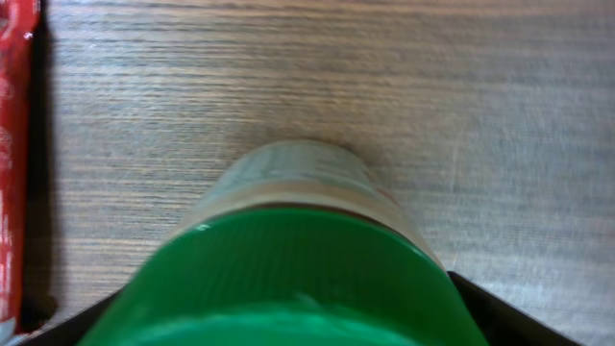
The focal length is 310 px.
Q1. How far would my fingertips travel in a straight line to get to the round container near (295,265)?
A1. It measures 4.3 cm.

